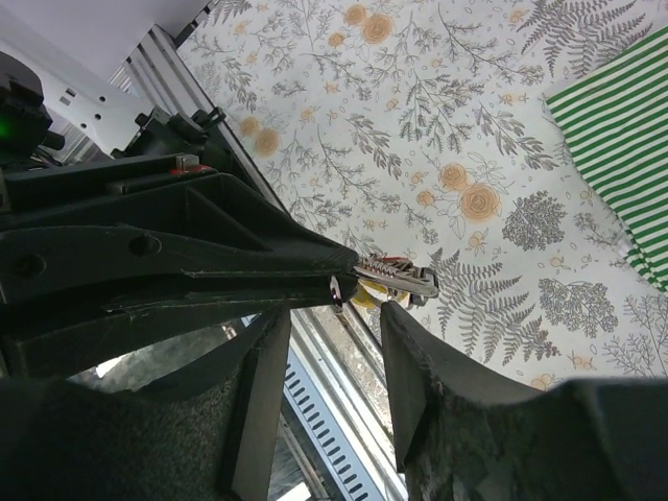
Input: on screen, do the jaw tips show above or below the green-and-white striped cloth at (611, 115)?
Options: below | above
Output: below
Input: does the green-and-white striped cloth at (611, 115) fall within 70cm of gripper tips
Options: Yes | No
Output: Yes
